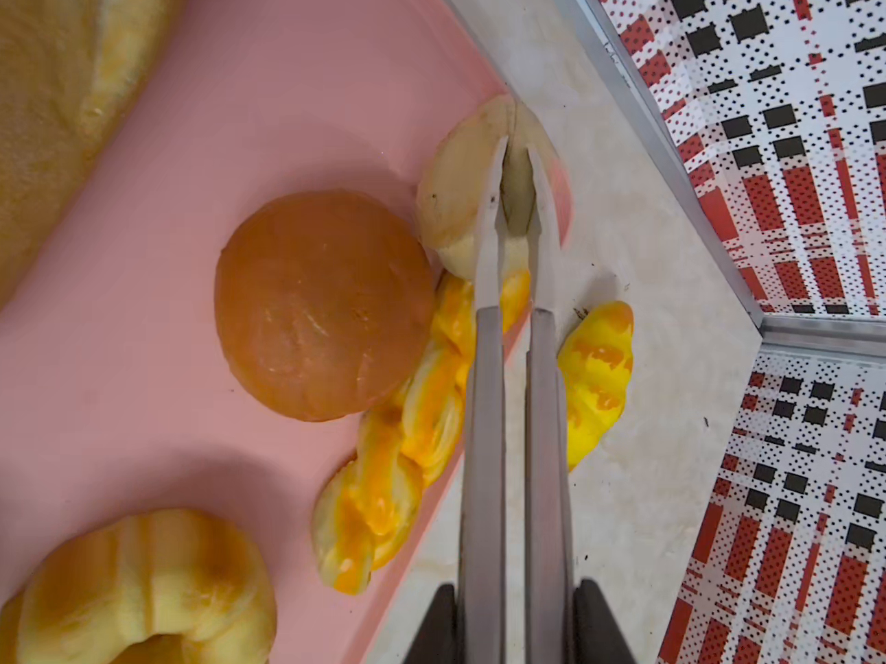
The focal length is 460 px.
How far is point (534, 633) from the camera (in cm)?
8.4
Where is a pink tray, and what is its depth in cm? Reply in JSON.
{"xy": [94, 417], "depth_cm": 17.3}
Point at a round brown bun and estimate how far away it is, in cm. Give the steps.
Location: (322, 271)
Edges: (215, 305), (432, 305)
Size in the image = 432 - 215 = 217 px
Actual size ≈ 8.5 cm
Distance from the camera = focal length · actual size / size in the image = 460 · 8.5 / 217 = 18.0 cm
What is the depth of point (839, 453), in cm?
51.2
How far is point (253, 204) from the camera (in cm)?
19.8
